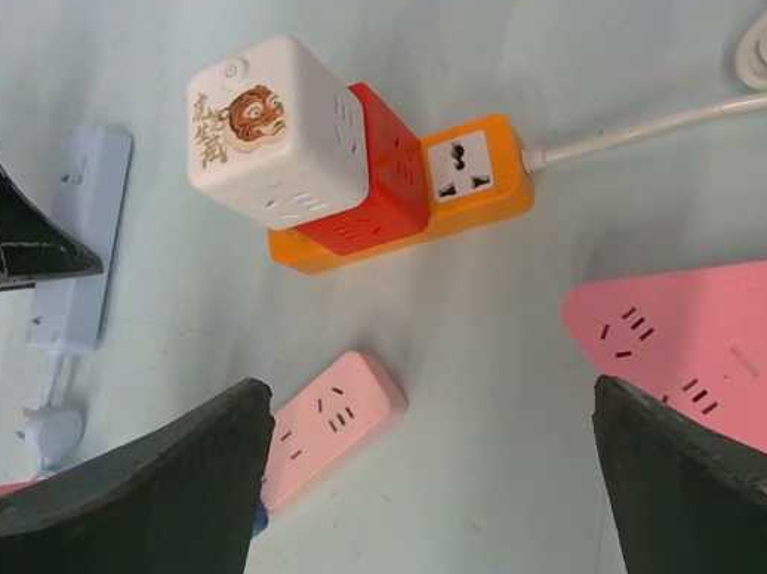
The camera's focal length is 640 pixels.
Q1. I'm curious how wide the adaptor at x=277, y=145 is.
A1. My estimate is 2.9 in.

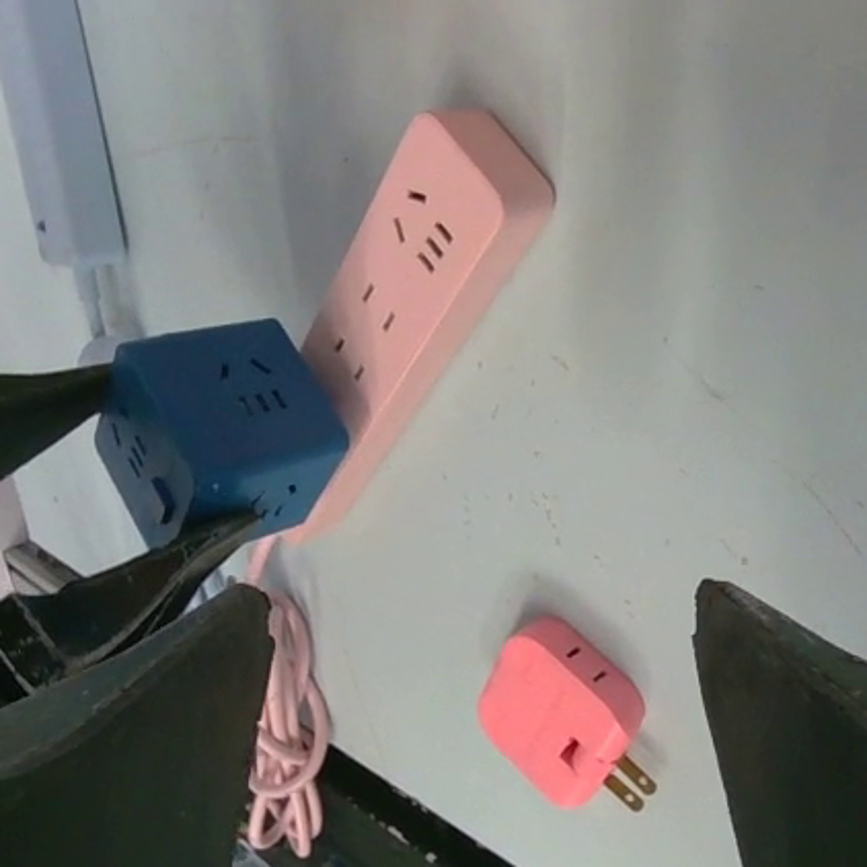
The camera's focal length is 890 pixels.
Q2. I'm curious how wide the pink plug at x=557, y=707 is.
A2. My estimate is 2.9 in.

